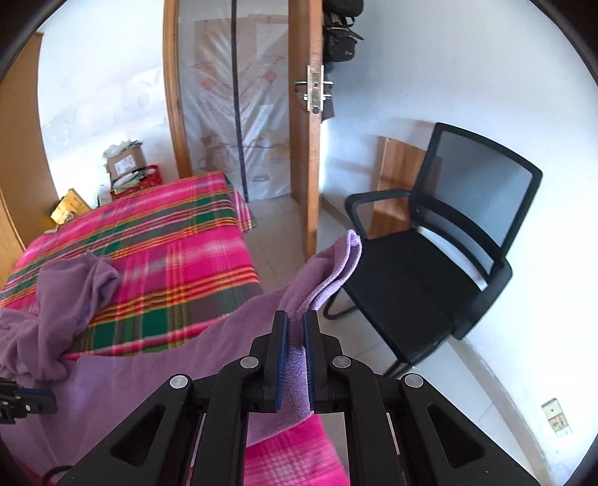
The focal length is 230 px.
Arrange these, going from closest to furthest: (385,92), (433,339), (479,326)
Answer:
(433,339) < (479,326) < (385,92)

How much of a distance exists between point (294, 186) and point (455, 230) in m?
1.367

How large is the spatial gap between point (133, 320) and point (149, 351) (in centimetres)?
5.3

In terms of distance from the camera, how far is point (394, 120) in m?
0.867

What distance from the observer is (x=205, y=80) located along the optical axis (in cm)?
113.4

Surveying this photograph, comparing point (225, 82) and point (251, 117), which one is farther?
point (251, 117)

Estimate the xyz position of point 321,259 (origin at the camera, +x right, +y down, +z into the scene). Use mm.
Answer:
(15, 2, 150)

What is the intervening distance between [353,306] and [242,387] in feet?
3.441

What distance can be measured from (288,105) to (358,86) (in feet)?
2.272

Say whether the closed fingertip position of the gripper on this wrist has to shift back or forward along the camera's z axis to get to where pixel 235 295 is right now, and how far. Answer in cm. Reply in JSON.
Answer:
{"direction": "forward", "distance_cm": 12.0}

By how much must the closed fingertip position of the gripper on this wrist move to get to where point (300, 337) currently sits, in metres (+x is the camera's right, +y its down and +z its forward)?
(0.000, 0.006, -0.012)

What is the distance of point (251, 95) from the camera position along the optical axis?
1.340 m

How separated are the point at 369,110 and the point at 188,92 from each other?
3.867 ft

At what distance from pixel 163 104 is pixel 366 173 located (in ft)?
4.119

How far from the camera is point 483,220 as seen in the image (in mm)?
566

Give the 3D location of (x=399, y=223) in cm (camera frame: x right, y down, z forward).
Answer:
(48.3, -16.1, 102.6)

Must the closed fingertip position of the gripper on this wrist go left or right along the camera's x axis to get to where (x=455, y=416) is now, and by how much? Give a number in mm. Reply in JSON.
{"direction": "right", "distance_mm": 46}

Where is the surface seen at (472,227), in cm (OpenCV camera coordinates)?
(57.3, -9.7, 60.0)

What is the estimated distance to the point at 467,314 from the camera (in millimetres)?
402

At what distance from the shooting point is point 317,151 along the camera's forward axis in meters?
0.772

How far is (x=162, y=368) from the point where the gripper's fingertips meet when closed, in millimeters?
142

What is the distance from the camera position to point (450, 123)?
61.2 centimetres

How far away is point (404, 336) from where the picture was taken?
533 millimetres

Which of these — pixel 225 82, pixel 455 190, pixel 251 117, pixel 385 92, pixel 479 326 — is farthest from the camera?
pixel 251 117

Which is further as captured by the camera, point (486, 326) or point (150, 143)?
point (150, 143)

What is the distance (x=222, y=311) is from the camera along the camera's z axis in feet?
0.763

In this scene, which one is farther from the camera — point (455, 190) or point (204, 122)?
point (204, 122)
